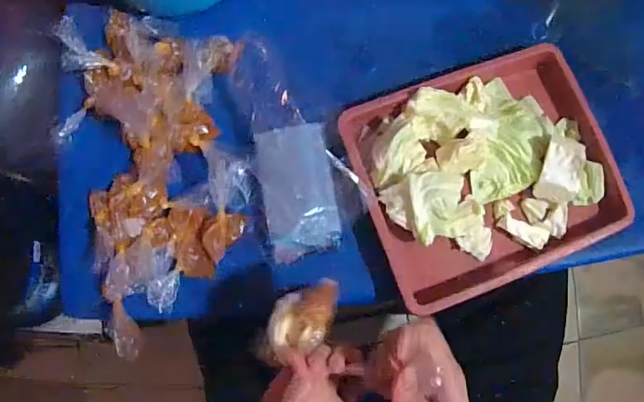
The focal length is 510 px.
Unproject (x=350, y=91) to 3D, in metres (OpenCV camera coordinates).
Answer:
(0.030, -0.111, 0.512)

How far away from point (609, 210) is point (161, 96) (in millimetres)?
471

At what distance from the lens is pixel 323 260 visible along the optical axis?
0.482 metres

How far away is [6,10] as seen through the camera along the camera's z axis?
64.1 centimetres

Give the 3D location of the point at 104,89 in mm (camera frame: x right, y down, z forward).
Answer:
(-235, -121, 509)

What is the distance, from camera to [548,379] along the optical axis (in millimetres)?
586

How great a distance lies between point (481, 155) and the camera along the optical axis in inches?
18.27

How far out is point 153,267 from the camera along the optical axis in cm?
48.4

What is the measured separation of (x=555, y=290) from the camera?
1.979 feet

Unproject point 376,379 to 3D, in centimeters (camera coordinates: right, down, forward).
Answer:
(3.9, 12.6, 34.4)

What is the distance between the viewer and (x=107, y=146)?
0.512 metres

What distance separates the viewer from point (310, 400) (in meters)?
0.359

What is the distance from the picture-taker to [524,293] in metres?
0.605
